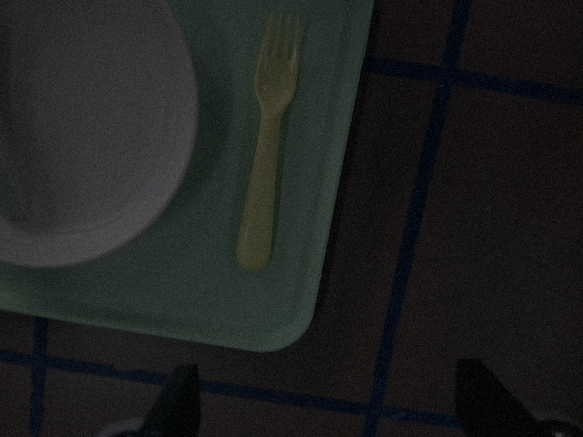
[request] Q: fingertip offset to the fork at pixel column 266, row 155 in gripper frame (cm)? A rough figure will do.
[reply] 3 left; 9 up; 11 forward
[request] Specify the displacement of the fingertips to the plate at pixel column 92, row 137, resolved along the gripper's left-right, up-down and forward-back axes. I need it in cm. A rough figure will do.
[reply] 14 left; 10 up; 11 forward
